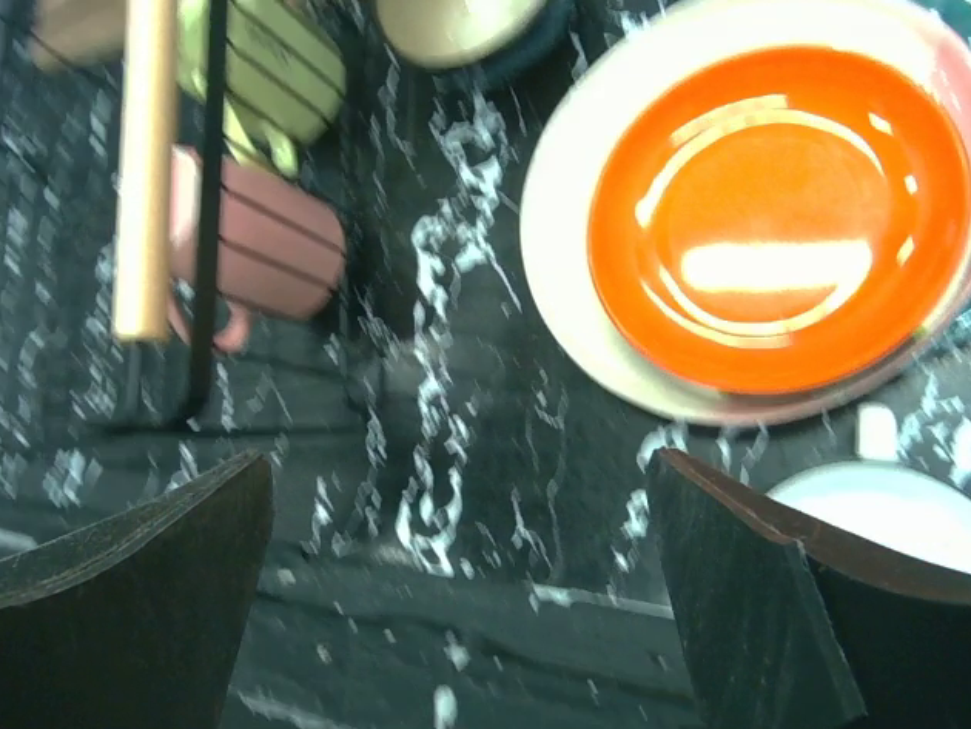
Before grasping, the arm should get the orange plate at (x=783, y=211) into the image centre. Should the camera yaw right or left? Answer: right
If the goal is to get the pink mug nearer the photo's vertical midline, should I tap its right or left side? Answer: left
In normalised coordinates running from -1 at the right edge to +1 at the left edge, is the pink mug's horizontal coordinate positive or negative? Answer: positive
